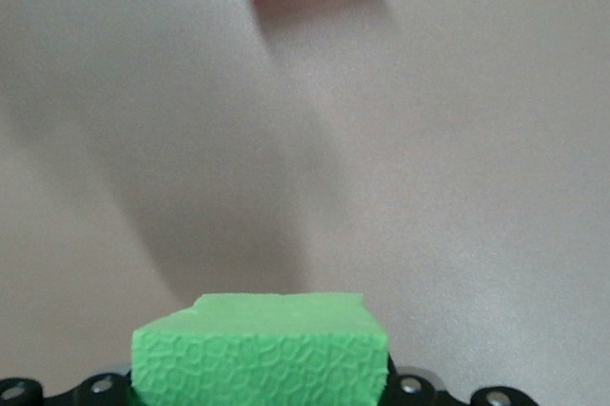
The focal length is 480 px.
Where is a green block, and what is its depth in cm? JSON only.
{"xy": [247, 378], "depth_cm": 11.0}
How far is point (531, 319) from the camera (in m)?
0.227
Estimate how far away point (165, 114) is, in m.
0.231
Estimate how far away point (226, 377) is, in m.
0.110
